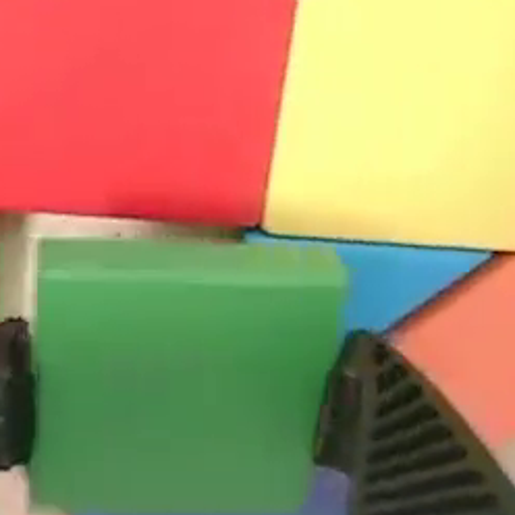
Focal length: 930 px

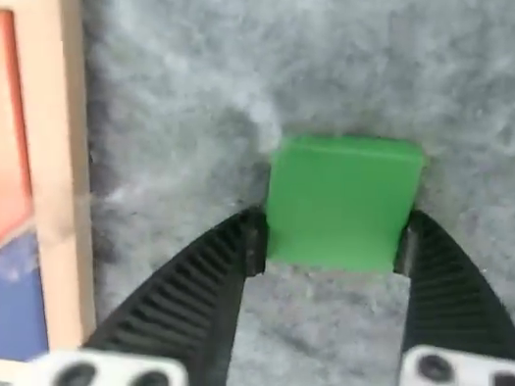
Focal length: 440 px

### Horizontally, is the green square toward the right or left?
right

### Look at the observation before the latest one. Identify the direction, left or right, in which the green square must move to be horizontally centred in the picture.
right

